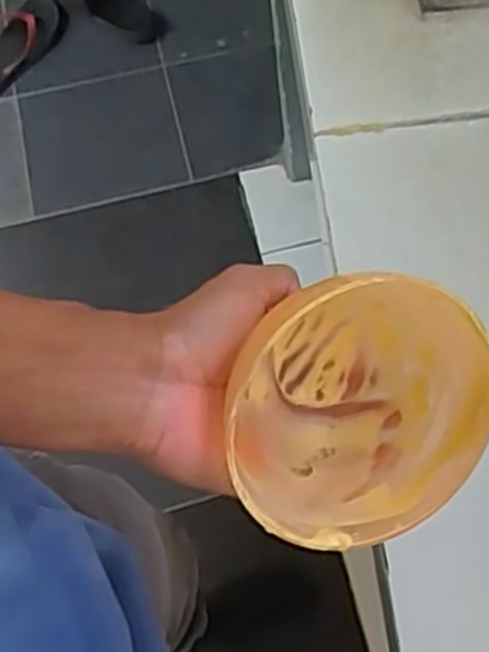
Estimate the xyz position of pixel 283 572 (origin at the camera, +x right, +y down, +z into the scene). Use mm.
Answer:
(62, 357, 1218)

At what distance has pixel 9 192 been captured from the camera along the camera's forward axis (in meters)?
1.628

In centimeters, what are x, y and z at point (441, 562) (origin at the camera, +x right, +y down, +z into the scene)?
(12.0, 14.3, 49.0)

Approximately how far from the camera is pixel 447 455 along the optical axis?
37.3 centimetres

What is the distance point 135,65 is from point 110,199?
30.1 cm

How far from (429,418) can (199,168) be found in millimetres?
1232

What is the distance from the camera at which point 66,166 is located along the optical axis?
5.275ft

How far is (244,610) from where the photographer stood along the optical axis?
1.232 meters

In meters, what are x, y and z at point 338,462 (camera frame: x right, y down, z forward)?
(0.047, 0.067, 0.406)

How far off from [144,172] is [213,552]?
28.14 inches

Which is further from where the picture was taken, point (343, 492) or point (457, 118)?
point (457, 118)

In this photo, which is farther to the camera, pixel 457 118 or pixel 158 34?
pixel 158 34

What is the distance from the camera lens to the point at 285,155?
152.8 centimetres

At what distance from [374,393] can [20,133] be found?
1377mm

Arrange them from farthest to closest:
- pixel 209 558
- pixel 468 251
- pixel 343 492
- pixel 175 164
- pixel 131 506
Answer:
pixel 175 164, pixel 209 558, pixel 131 506, pixel 468 251, pixel 343 492

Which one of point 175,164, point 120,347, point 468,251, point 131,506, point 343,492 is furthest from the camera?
point 175,164

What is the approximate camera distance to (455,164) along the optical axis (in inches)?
22.44

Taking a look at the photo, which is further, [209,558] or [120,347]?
[209,558]

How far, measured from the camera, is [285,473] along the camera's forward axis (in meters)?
0.390

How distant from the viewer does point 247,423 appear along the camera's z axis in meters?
0.388

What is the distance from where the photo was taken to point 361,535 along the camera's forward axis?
1.194ft

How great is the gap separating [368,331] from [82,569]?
17.2 centimetres

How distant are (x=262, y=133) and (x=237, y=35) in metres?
0.271
